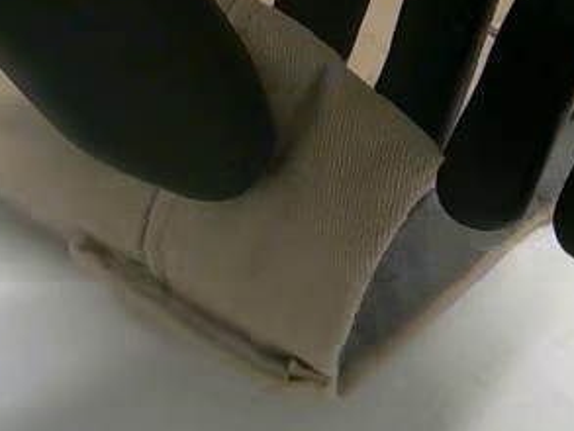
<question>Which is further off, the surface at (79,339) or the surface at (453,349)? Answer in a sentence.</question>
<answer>Between the surface at (453,349) and the surface at (79,339), the one that lies farther from the camera is the surface at (453,349).</answer>
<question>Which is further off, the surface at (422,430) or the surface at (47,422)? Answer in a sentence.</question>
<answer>Between the surface at (47,422) and the surface at (422,430), the one that lies farther from the camera is the surface at (422,430).</answer>
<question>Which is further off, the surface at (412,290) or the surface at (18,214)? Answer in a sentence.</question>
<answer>Between the surface at (18,214) and the surface at (412,290), the one that lies farther from the camera is the surface at (412,290).</answer>
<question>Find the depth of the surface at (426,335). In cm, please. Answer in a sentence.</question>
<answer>The surface at (426,335) sits 20.4 cm from the camera.</answer>
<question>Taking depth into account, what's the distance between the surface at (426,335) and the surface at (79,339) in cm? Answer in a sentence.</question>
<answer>The Euclidean distance from the surface at (426,335) to the surface at (79,339) measures 9.0 cm.</answer>
